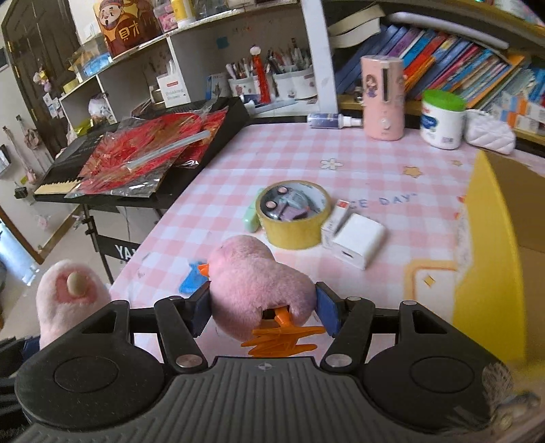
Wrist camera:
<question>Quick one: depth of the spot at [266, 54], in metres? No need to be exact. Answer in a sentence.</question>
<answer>The estimated depth of the spot at [266, 54] from the camera is 0.69m.</answer>
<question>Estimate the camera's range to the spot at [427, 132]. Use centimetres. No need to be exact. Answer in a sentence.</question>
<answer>Looking through the camera, the spot at [427, 132] is about 40cm away.</answer>
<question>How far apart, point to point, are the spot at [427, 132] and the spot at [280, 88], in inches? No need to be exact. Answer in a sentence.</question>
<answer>A string stretched from the spot at [427, 132] to the spot at [280, 88] would measure 18in.</answer>
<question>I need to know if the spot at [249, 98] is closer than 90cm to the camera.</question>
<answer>yes</answer>
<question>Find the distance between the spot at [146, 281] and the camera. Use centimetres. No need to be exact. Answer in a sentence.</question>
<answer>Measured from the camera, the spot at [146, 281] is 31cm away.</answer>
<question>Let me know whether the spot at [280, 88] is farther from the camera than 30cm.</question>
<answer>yes</answer>
